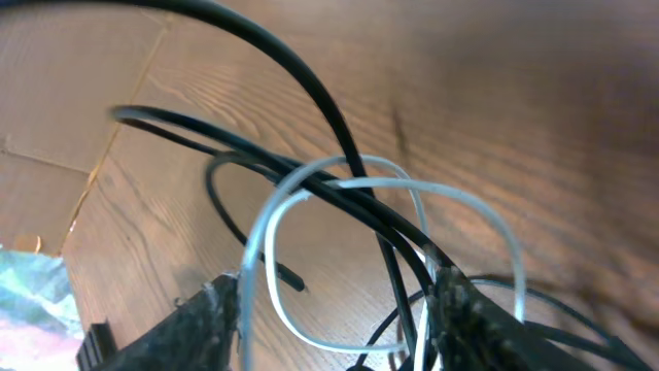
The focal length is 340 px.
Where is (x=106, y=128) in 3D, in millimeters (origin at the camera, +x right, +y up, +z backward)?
(-512, 130, -772)

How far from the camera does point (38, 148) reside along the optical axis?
0.71 metres

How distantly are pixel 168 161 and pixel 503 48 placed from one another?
0.52m

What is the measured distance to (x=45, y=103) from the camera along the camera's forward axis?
69.1 centimetres

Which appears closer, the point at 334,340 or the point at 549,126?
the point at 549,126

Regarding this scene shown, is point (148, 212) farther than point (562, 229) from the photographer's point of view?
Yes

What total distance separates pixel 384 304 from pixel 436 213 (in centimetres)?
8.3

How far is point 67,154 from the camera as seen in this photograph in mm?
745

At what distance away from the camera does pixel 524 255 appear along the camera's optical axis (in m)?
0.22

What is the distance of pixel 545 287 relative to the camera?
20.7cm

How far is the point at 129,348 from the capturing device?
6.3 cm

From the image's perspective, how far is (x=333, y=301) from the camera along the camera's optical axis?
11.68 inches

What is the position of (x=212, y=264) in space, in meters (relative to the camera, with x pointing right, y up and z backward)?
(-0.142, -0.100, -0.417)

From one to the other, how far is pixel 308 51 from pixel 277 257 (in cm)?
25.4

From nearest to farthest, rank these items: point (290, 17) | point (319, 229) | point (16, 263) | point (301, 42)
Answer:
point (319, 229) < point (301, 42) < point (290, 17) < point (16, 263)

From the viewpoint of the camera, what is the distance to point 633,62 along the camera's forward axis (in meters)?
0.21

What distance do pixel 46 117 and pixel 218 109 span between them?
1.526ft

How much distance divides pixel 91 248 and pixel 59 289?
11.28 inches

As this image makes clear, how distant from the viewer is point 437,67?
29.8 cm

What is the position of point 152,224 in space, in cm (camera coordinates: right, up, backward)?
(-28.2, -6.5, -54.2)

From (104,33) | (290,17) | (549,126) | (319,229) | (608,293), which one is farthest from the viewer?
(104,33)

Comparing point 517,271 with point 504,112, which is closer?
point 517,271

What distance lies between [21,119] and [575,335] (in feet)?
3.06
